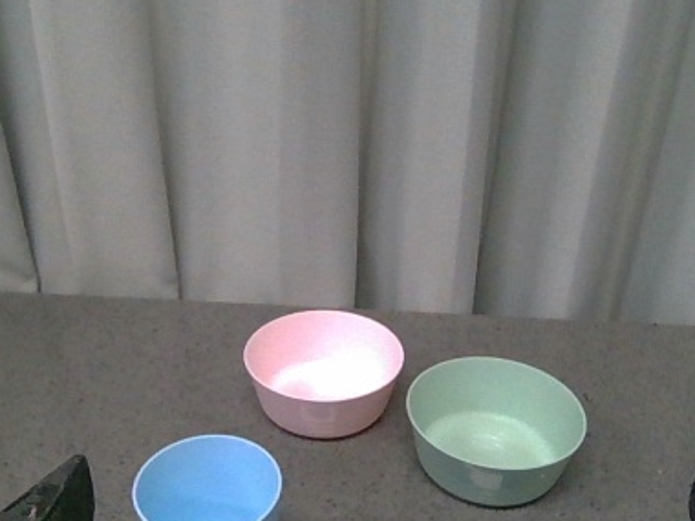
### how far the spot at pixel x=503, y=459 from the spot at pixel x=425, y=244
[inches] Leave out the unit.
9.0

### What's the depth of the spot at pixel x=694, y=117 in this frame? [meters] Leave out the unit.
0.645

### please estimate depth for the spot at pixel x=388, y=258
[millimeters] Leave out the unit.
695

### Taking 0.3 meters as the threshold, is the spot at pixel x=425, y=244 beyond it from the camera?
yep

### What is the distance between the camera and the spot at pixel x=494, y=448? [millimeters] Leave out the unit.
518

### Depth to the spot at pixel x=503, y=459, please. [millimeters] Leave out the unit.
508

